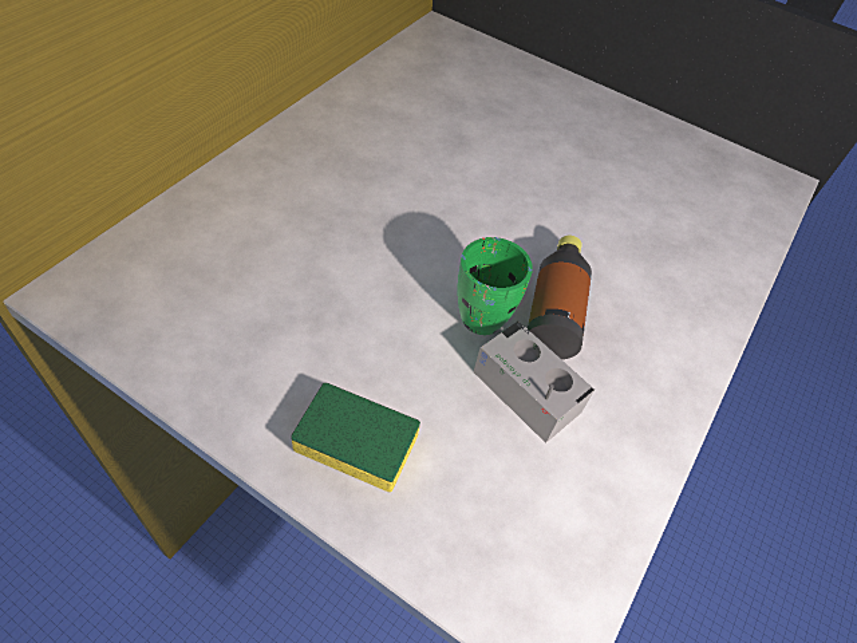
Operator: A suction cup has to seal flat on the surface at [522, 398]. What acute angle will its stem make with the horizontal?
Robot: Roughly 1 degree
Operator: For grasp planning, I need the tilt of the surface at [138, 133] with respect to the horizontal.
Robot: Roughly 90 degrees
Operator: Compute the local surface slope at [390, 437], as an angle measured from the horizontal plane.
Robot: Roughly 0 degrees
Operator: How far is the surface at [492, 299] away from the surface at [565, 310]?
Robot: Roughly 0.091 meters
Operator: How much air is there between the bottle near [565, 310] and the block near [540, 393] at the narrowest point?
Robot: Roughly 0.005 meters
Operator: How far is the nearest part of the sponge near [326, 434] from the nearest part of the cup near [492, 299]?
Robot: Roughly 0.144 meters
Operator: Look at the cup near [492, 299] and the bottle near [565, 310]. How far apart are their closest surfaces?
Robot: Roughly 0.018 meters
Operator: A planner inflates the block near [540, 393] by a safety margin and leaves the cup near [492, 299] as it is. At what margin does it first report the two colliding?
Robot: Roughly 0.013 meters
